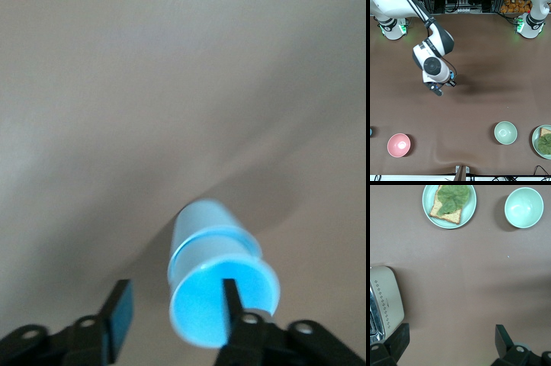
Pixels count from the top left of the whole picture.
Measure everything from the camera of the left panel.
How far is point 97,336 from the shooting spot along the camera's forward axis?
0.107 meters

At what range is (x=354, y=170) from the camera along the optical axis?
1.029 feet

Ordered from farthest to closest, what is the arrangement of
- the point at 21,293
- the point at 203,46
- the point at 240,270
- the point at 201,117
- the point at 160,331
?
the point at 160,331
the point at 21,293
the point at 201,117
the point at 203,46
the point at 240,270

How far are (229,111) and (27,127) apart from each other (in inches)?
7.43

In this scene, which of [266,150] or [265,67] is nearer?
[265,67]

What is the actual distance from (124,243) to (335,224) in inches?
9.54

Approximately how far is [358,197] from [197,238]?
0.706 feet

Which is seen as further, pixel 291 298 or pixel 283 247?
pixel 291 298

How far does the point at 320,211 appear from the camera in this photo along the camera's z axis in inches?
12.94

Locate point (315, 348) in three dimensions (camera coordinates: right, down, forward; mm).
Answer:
(43, 54, 93)

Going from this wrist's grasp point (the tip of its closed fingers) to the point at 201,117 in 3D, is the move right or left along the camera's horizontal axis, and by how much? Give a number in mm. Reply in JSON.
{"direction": "right", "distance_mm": 21}

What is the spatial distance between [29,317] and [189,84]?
31.6 centimetres

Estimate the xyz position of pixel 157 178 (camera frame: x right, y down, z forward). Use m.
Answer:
(-0.026, -0.004, 0.302)

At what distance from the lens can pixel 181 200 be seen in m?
0.312

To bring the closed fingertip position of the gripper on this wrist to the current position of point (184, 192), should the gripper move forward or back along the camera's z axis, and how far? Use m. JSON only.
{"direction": "forward", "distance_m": 0.145}

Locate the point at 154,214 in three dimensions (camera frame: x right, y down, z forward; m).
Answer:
(-0.030, 0.034, 0.315)

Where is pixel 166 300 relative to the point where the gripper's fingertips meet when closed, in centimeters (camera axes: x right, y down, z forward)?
(-1.6, 8.0, 18.8)

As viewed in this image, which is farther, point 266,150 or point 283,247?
point 283,247

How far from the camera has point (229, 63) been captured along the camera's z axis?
26.9 cm

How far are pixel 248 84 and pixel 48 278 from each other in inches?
11.59

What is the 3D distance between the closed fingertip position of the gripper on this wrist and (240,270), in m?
0.086

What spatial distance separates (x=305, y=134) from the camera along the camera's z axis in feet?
0.973

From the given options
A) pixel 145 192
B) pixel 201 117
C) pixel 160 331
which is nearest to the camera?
pixel 201 117

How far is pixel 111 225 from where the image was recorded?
31.5cm

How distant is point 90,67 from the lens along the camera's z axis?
0.865 feet

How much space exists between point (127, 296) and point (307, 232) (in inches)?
10.10
